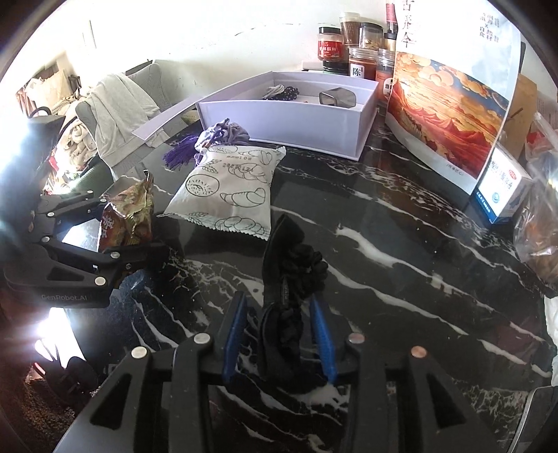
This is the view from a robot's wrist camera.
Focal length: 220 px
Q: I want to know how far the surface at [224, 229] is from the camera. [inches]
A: 6.0
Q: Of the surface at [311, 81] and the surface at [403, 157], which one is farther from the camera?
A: surface at [311, 81]
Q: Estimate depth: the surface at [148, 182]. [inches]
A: 6.6
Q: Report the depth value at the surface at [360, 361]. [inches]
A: 2.4
